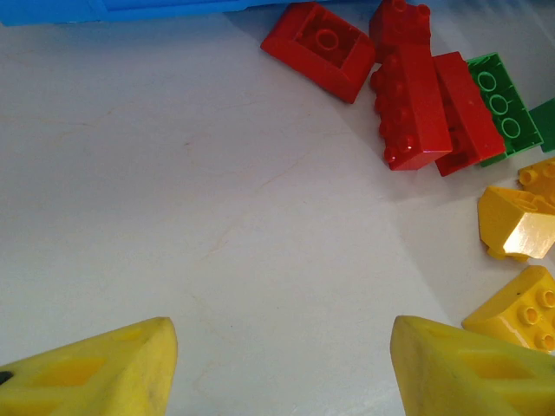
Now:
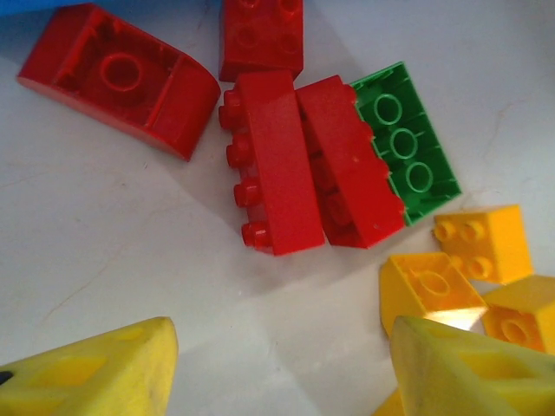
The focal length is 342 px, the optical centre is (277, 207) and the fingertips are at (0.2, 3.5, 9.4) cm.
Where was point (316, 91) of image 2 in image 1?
[445, 59]
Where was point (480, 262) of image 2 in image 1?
out of view
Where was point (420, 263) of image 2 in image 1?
[512, 194]
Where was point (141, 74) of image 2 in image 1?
[338, 42]
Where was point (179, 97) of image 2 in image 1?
[358, 57]
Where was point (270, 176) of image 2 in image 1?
[418, 104]
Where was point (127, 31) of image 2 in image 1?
[332, 18]
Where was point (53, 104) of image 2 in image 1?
[273, 62]
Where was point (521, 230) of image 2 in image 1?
out of view
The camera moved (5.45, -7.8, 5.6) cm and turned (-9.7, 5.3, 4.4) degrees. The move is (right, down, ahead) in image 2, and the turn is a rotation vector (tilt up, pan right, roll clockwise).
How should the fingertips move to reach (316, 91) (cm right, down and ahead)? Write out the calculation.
Match in image 1: (445, 59)
Lens distortion: small
Corrected for the turn = (445, 59) rotated by (9.7, -5.3, -4.4) degrees = (407, -20)
Disparity in y = -20 - 91 = -111 px
Pixels from centre = -20 - 207 = -227 px
Depth = (focal length * move down - pixels from centre * move ahead) / disparity = (342 * (-7.8) - (-227) * 5.6) / (-111) = (-2667.6 - (-1271.2)) / (-111) = -1396.4 / (-111) = 12.6 cm
Right of the camera = (x - centre x) * depth / focal length = (316 - 277) * 12.6 / 342 = 1.4 cm
Down from the camera = (y - centre y) * depth / focal length = (91 - 207) * 12.6 / 342 = -4.3 cm
From the fingertips = (right, down, depth) - fingertips = (1.4, -4.3, 12.6) - (0.2, 3.5, 9.4) = (1.2, -7.8, 3.2) cm
Between the fingers? no
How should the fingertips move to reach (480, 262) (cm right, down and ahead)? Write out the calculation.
Match in image 1: out of view, so can't triangulate
Depth: about 14.4 cm
Right of the camera = (x - centre x) * depth / focal length = (480 - 277) * 14.4 / 342 = 8.5 cm
Down from the camera = (y - centre y) * depth / focal length = (262 - 207) * 14.4 / 342 = 2.3 cm
From the fingertips = (right, down, depth) - fingertips = (8.5, 2.3, 14.4) - (0.2, 3.5, 9.4) = (8.3, -1.2, 5.0) cm
Between the fingers? no
